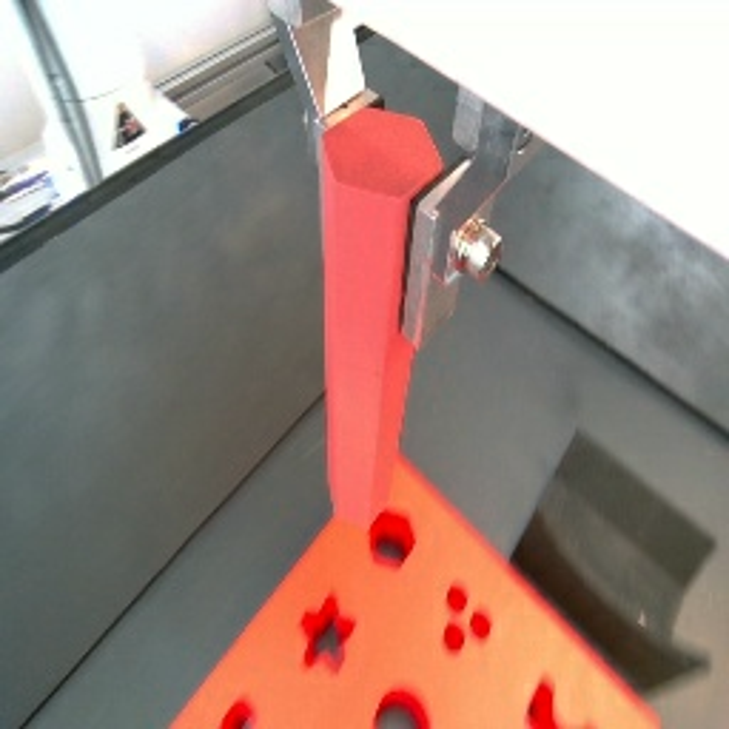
Input: From the camera's point of view, is the spot at 44,237 or the spot at 422,206 farther away? Reply in plain English.
Output: In terms of distance to the camera, between the spot at 422,206 and the spot at 44,237 the larger belongs to the spot at 44,237.
Input: Find the depth of the spot at 277,514. Reply in plain English.
Output: The camera's distance to the spot at 277,514 comes out to 40.2 centimetres.
Input: Are the camera and the spot at 109,340 more than 20 centimetres apart? Reply YES or NO.
Output: YES
Input: Guess how far the spot at 27,585 is from the lens. Reply in plain English.
Output: The camera's distance to the spot at 27,585 comes out to 32.0 centimetres.
Input: What's the distance from my viewpoint to the spot at 129,533? Reply in plain English.
Output: The camera's distance to the spot at 129,533 comes out to 35.8 centimetres.
Input: What's the depth to the spot at 360,448? Reply in plain English.
Output: The camera sees the spot at 360,448 at a depth of 19.1 centimetres.
Input: Between the spot at 422,206 and the spot at 360,448, how far is it? Reply in plain English.
Output: The actual distance between the spot at 360,448 and the spot at 422,206 is close to 9.9 centimetres.
